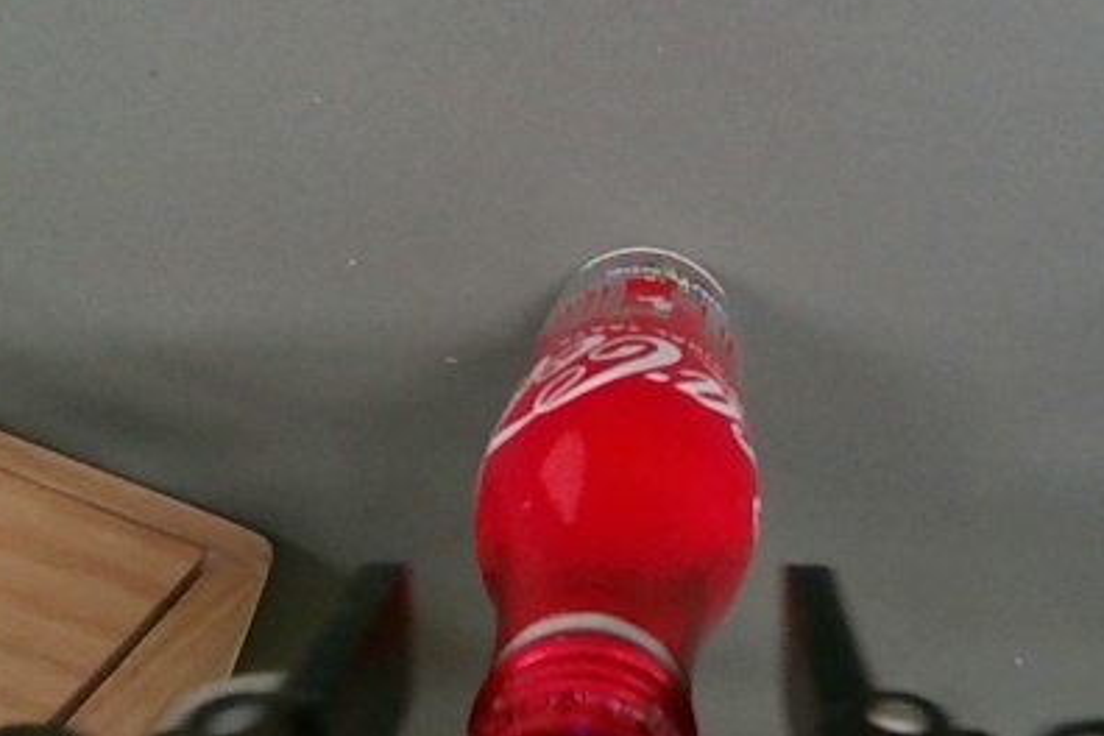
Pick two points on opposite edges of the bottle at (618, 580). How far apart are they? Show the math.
Actual size ≈ 4.1 cm
Endpoints: (482, 573), (738, 588)
Apparent size = √((738 − 482)² + (588 − 573)²) = 256 px
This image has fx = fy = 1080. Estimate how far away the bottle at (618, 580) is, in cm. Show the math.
Depth = focal length × actual size ÷ apparent size = 1080 × 4.1 ÷ 256 = 17.3 cm
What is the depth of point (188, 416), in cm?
30.7
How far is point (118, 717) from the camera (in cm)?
22.2
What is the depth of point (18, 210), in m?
0.295
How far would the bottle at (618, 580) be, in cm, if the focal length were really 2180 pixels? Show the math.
Depth = focal length × actual size ÷ apparent size = 2180 × 4.1 ÷ 256 = 34.9 cm
